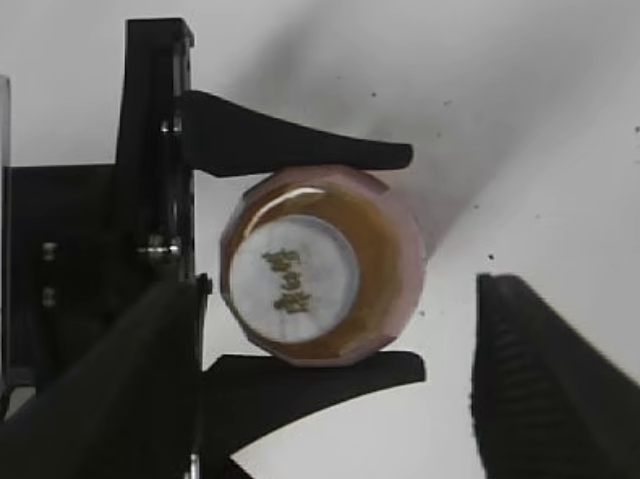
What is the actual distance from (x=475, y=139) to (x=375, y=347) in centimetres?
18.6

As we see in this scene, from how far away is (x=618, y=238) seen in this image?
14.71 inches

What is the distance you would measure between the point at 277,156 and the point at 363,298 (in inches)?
1.83

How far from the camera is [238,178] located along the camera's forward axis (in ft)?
1.31

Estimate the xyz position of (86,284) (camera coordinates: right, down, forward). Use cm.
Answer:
(-5.8, 1.1, 20.1)

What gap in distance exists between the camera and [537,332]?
0.10 m

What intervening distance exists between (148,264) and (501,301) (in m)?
0.12

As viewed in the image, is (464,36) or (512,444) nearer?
(512,444)

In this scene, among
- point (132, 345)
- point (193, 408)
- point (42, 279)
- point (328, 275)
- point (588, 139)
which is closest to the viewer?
point (132, 345)

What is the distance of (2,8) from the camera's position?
412mm

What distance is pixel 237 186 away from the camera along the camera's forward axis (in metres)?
0.40

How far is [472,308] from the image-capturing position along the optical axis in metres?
0.39

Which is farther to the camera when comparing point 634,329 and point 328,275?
point 634,329

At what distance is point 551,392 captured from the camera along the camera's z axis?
8.7 cm

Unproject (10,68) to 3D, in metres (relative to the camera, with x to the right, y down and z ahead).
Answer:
(-0.160, -0.089, 0.414)

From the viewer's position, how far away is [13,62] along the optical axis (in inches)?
16.26

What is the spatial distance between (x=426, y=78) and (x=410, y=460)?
186 mm

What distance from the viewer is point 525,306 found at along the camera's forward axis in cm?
10.6

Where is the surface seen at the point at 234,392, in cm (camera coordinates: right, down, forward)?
(-2.3, 4.0, 21.5)

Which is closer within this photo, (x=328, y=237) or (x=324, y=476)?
(x=328, y=237)

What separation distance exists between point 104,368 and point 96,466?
16mm

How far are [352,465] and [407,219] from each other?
20.4 centimetres

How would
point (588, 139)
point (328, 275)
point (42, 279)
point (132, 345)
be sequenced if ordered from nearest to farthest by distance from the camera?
point (132, 345) < point (328, 275) < point (42, 279) < point (588, 139)
